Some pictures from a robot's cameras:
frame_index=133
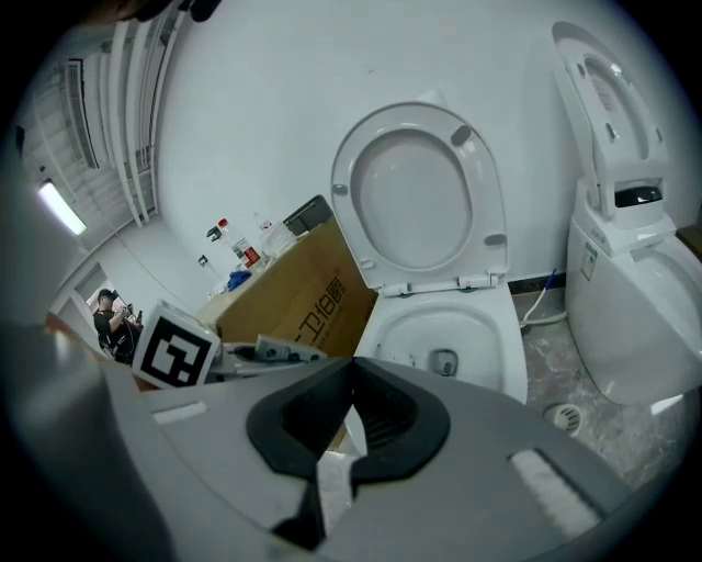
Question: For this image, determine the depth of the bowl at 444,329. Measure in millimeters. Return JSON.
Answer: {"estimate_mm": 417}

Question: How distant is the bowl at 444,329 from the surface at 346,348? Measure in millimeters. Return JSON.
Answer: {"estimate_mm": 373}

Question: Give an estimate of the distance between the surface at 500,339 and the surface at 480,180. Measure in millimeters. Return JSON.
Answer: {"estimate_mm": 288}

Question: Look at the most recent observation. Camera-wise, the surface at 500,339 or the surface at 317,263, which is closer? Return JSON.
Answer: {"estimate": "surface at 500,339"}

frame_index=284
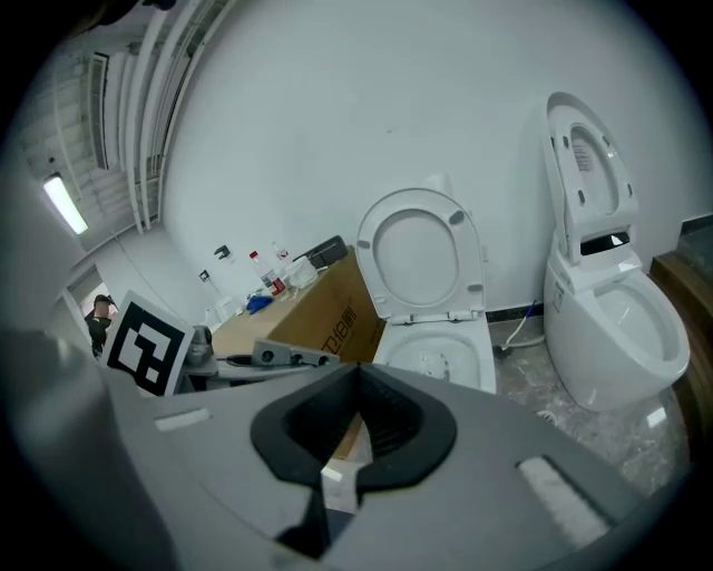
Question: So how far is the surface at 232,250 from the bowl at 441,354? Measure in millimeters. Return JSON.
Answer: {"estimate_mm": 1768}

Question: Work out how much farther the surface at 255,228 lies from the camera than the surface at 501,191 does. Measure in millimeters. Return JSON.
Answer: {"estimate_mm": 577}

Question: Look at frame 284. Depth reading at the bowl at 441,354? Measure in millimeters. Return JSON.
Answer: {"estimate_mm": 534}

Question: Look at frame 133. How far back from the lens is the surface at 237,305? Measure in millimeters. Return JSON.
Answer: {"estimate_mm": 338}

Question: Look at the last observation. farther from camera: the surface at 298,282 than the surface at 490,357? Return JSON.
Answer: {"estimate": true}

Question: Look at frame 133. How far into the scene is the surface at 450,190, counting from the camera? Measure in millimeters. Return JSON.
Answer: {"estimate_mm": 265}

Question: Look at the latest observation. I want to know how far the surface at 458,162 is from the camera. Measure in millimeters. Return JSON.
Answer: {"estimate_mm": 490}

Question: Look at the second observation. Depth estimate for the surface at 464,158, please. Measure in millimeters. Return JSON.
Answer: {"estimate_mm": 475}

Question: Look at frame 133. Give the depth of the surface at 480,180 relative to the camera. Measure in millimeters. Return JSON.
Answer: {"estimate_mm": 218}

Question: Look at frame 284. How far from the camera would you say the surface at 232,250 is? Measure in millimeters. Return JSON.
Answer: {"estimate_mm": 1334}

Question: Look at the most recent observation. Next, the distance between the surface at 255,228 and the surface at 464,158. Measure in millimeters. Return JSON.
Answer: {"estimate_mm": 1265}

